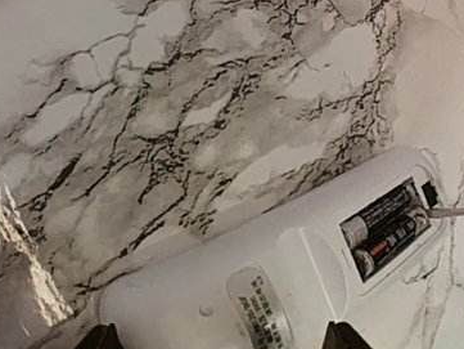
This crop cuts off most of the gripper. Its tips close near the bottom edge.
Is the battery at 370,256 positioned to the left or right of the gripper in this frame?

Going by the photo, right.

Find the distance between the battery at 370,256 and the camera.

It's about 130 mm away.

